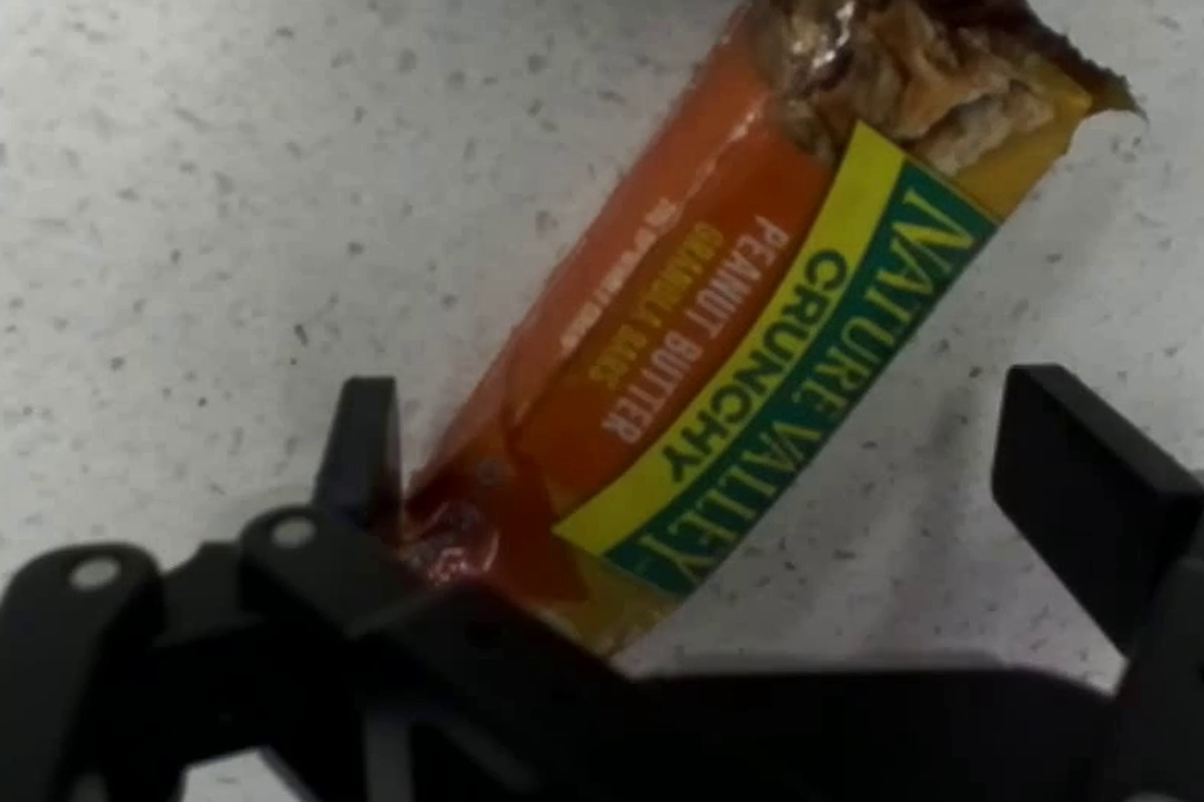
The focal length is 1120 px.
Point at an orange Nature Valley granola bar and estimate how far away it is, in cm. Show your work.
Position in the image: (883, 105)
Edges: (614, 192), (876, 374)
Apparent span = √((876 − 614)² + (374 − 192)²) = 319 px
True span ≈ 4.3 cm
Depth = focal length × true span / apparent span = 1120 × 4.3 / 319 = 15.1 cm
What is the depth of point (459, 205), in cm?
16.2
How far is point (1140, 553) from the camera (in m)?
0.12
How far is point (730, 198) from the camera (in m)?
0.14
